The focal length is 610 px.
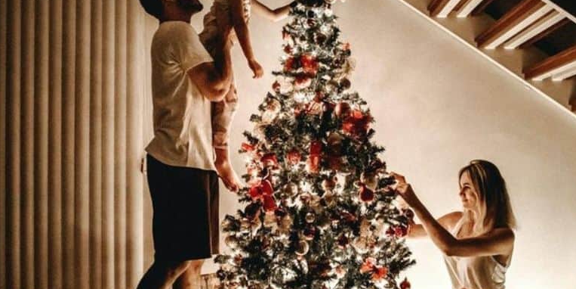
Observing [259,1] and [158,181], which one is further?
[259,1]

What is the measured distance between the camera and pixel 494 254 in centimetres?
258

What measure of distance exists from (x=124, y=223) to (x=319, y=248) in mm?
1203

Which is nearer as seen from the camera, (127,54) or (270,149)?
(270,149)

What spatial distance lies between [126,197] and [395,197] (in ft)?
4.80

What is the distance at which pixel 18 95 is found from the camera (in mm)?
3211

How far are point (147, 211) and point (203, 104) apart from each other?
1085 mm

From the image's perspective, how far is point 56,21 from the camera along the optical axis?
10.6ft

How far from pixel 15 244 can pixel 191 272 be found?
1.28 metres

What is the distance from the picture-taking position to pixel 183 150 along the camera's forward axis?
228 centimetres

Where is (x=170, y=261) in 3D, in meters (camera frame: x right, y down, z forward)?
(-0.43, 0.43, 2.23)

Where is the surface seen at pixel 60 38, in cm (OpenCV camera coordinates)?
(-117, -54, 323)

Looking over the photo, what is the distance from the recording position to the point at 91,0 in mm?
3251

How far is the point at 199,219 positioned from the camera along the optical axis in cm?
228

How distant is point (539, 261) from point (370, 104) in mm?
1278

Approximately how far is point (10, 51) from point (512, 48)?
2.62 m

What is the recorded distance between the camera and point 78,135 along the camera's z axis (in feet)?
10.5

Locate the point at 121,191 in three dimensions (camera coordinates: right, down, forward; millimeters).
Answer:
(-863, 244, 3213)

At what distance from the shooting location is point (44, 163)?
3.20 metres

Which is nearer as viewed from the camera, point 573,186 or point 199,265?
point 199,265

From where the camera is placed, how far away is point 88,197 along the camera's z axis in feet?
10.5
